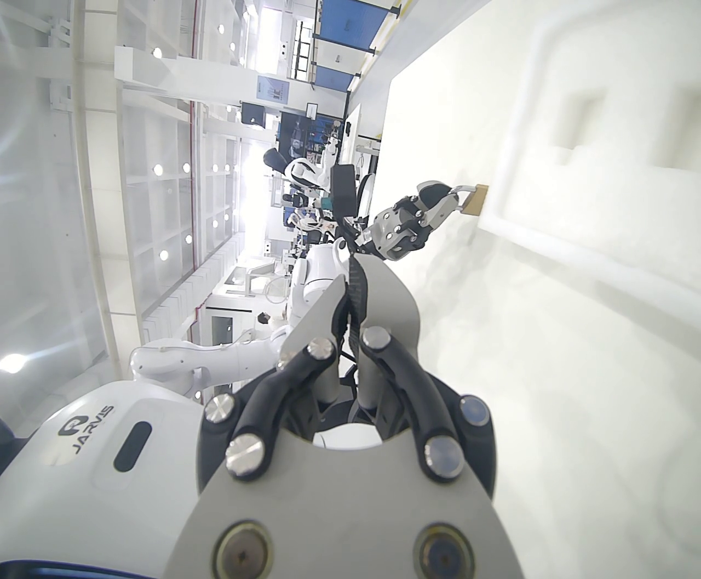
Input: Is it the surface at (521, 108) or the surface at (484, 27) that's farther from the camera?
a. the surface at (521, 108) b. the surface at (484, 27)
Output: b. the surface at (484, 27)
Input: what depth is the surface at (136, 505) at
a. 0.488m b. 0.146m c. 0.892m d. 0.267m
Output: d. 0.267m
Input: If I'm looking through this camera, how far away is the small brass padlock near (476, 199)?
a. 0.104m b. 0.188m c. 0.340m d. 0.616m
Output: c. 0.340m
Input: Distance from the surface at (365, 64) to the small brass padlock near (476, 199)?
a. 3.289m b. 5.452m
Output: b. 5.452m
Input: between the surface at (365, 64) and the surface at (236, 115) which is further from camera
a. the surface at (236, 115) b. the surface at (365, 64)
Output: a. the surface at (236, 115)
